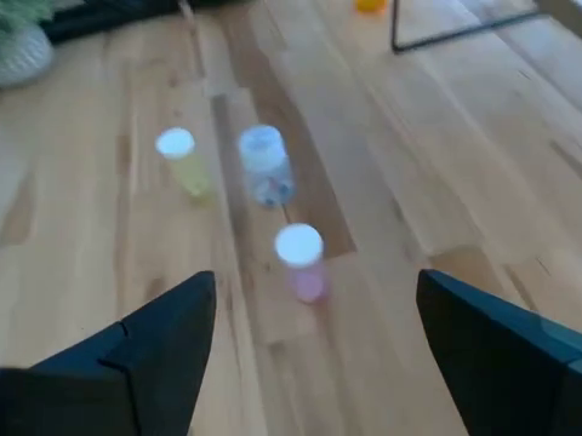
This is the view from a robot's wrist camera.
Could you tell me the width of the yellowish bottle at <176, 139>? [centimeters]
Answer: Approximately 2.4 cm
Can I get the width of the white cap at <297, 240>? [centimeters]
Answer: Approximately 2.8 cm
